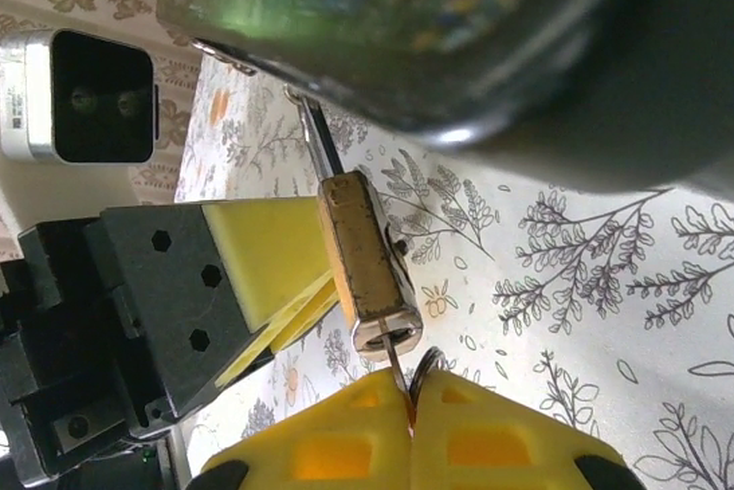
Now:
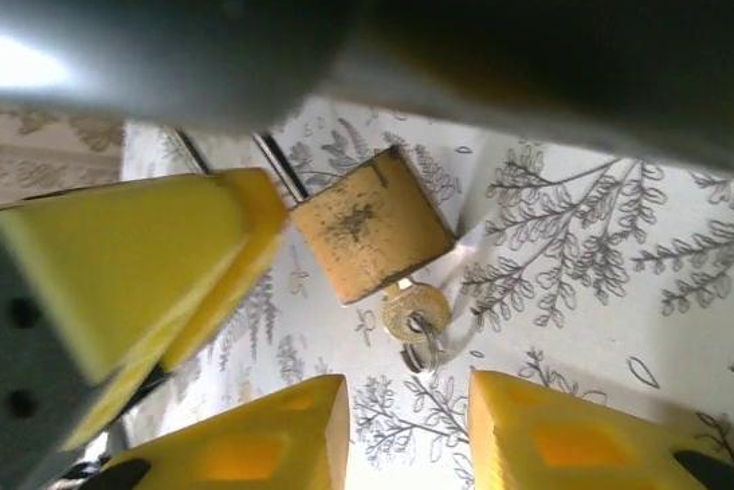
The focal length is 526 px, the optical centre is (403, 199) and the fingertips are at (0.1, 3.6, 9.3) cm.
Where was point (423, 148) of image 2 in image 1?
[470, 182]
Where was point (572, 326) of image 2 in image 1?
[577, 334]
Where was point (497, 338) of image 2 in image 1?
[518, 340]
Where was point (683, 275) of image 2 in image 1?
[661, 300]
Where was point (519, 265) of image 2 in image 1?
[541, 283]
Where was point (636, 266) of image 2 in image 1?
[628, 291]
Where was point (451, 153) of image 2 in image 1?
[493, 189]
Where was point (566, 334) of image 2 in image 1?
[573, 340]
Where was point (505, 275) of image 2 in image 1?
[529, 291]
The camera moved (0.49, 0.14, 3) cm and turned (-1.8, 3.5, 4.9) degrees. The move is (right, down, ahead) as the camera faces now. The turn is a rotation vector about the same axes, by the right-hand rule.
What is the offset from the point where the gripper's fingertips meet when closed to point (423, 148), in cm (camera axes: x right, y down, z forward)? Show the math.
Same point in image 1: (470, 182)
Lens distortion: small, but there's too little parallax to triangulate reliably
Estimated depth ≈ 13.1 cm
Right of the camera = (x - centre x) · depth / focal length = (423 - 403) · 13.1 / 526 = 0.5 cm
Down from the camera = (y - centre y) · depth / focal length = (148 - 199) · 13.1 / 526 = -1.3 cm
From the fingertips = (right, down, depth) - fingertips = (0.5, -1.3, 13.1) - (0.1, 3.6, 9.3) = (0.4, -4.9, 3.8) cm
If I closed now, would that point be between the fingertips? no
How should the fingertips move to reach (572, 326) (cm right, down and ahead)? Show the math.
Same point in image 1: (577, 334)
Lens distortion: small
With the camera's turn undone = (577, 334) rotated by (1.8, -3.5, -4.9) degrees = (551, 301)
Parallax in y = 301 - 326 = -25 px
Pixels from centre = 301 - 199 = 102 px
Depth = (focal length · move down - pixels from centre · move ahead) / parallax = (526 · 0.14 - 102 · 3) / (-25) = (73.64 - 306) / (-25) = -232.36 / (-25) = 9.3 cm
Right of the camera = (x - centre x) · depth / focal length = (572 - 403) · 9.3 / 526 = 3.0 cm
Down from the camera = (y - centre y) · depth / focal length = (326 - 199) · 9.3 / 526 = 2.2 cm
From the fingertips = (right, down, depth) - fingertips = (3.0, 2.2, 9.3) - (0.1, 3.6, 9.3) = (2.9, -1.4, 0.0) cm
If I closed now, would that point be between the fingertips? maybe
